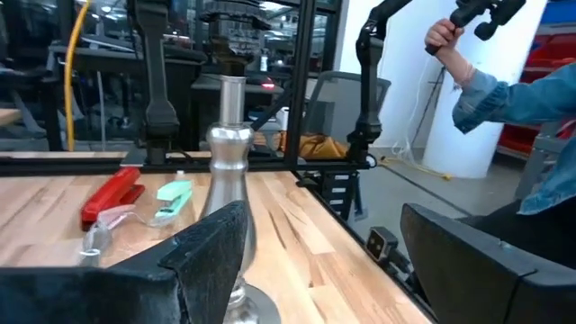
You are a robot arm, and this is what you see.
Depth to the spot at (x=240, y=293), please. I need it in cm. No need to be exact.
29 centimetres
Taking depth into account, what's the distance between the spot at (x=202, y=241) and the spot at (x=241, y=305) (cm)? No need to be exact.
27 centimetres
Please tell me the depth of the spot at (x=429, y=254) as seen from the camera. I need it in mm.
83 millimetres
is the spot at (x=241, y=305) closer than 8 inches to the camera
no
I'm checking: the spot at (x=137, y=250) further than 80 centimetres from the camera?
no
